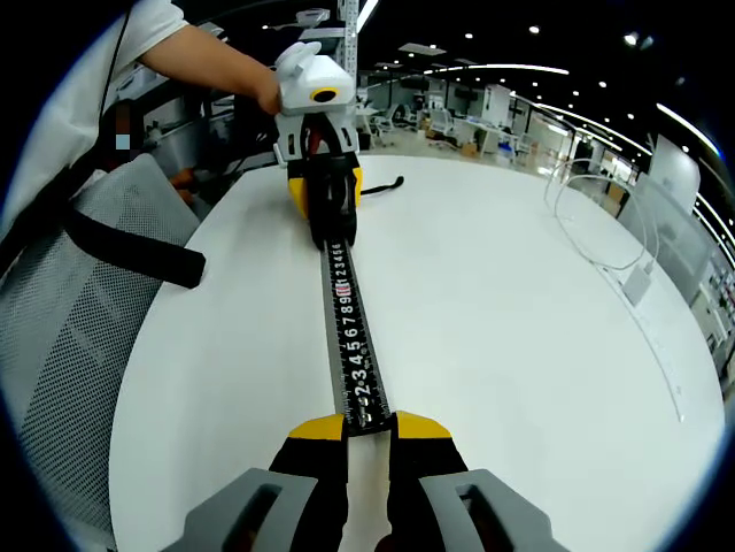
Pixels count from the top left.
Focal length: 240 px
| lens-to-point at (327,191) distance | 8.0 inches |
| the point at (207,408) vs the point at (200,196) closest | the point at (207,408) |
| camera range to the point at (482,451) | 4.3 inches |
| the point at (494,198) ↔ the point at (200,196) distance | 42.6 inches |
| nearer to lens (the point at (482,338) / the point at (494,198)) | the point at (482,338) |
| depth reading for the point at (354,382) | 5.0 inches |
